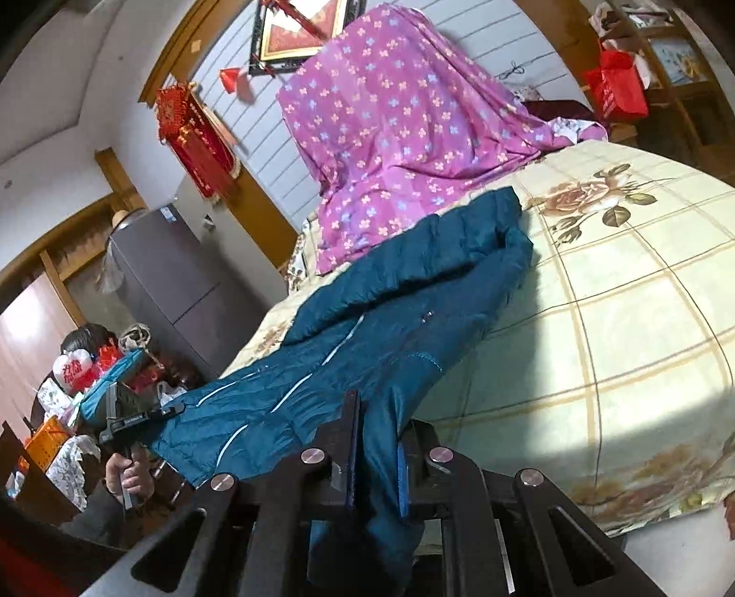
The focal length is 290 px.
closer one (the spot at (388, 201), the spot at (512, 446))	The spot at (512, 446)
closer one (the spot at (553, 128), the spot at (352, 132))	The spot at (553, 128)
closer one (the spot at (287, 305), the spot at (526, 451))	The spot at (526, 451)
